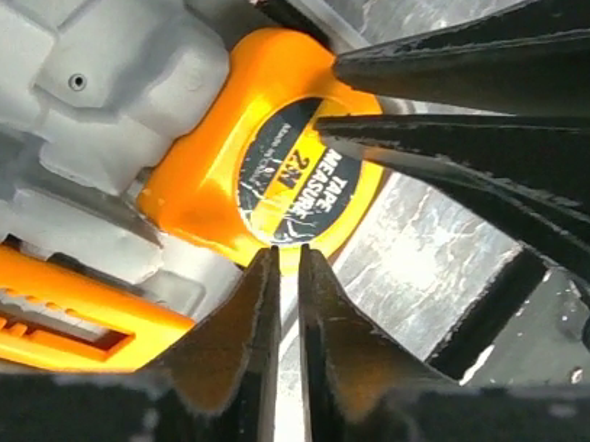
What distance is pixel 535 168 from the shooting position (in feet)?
0.355

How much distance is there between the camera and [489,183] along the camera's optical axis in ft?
0.413

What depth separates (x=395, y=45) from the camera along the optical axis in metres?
0.132

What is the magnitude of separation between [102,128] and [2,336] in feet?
0.173

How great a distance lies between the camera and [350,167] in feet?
0.564

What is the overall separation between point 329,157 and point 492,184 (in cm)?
5.0

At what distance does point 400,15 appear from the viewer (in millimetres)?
197

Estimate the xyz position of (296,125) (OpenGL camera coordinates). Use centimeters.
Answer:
(0.0, 2.4, -15.6)

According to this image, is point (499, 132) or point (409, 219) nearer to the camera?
point (499, 132)

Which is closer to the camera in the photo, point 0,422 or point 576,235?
point 0,422

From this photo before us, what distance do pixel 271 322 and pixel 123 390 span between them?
6.7cm

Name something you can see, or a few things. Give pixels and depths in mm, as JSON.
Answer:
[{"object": "tape measure", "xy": [245, 171], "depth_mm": 152}]

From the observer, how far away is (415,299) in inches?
10.22

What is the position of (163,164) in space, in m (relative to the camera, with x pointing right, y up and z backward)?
(-0.032, 0.014, -0.154)

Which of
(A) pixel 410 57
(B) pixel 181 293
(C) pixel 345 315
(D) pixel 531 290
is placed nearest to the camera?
(C) pixel 345 315

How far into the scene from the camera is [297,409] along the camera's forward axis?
24.8 centimetres

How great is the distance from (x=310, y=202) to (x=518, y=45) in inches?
2.82

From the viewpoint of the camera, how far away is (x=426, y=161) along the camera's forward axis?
0.438 ft
